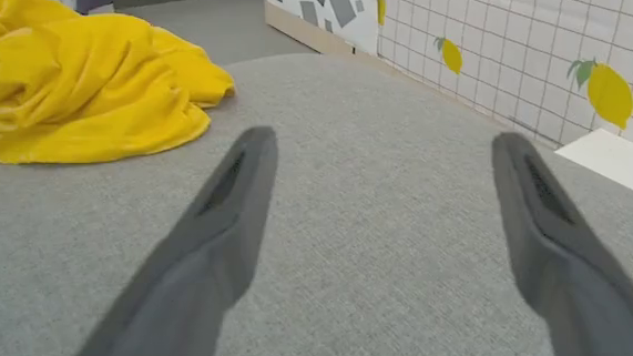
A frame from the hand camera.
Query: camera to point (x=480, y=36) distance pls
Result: 98.5cm
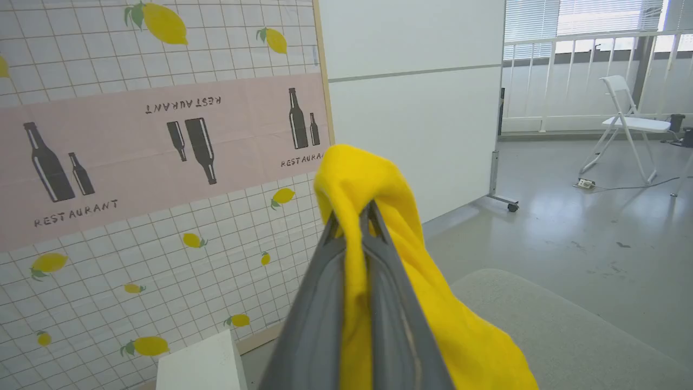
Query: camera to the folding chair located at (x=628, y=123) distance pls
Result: 190.0cm
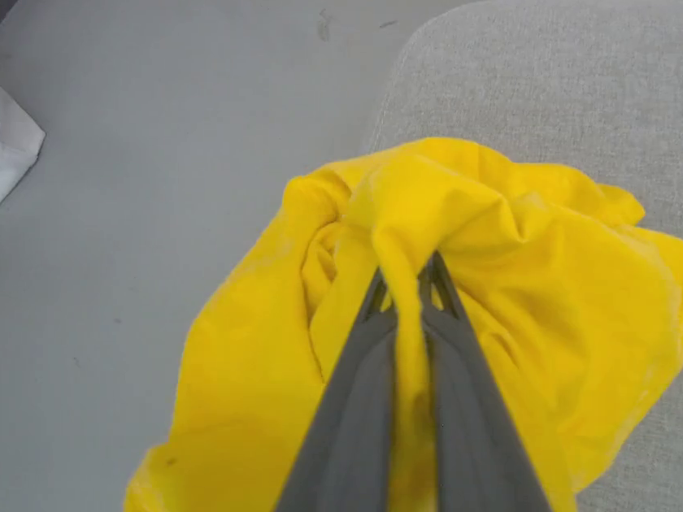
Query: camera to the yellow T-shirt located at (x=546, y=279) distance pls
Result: 10.5cm
